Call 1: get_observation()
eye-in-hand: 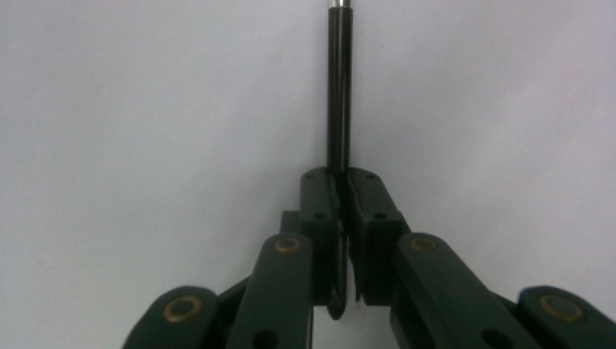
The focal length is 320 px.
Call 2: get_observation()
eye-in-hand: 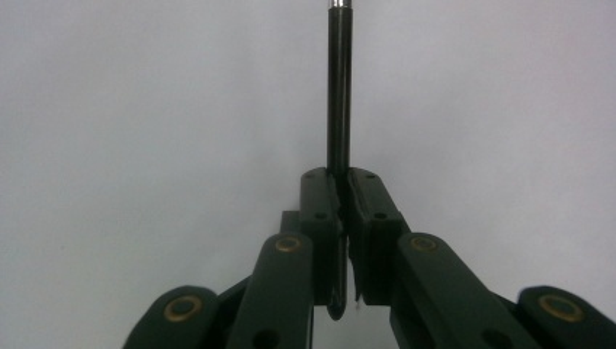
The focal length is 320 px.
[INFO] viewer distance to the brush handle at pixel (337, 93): 8 centimeters.
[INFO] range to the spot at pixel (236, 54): 13 centimeters.
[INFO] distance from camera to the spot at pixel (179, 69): 13 centimeters.
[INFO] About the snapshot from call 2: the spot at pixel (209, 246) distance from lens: 13 centimeters.
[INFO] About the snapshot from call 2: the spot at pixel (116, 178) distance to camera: 12 centimeters.
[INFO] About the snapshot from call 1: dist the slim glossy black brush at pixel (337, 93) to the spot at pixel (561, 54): 8 centimeters.
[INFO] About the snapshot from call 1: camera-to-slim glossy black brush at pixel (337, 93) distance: 10 centimeters.
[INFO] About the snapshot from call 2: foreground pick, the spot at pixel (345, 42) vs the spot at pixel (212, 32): The spot at pixel (345, 42).
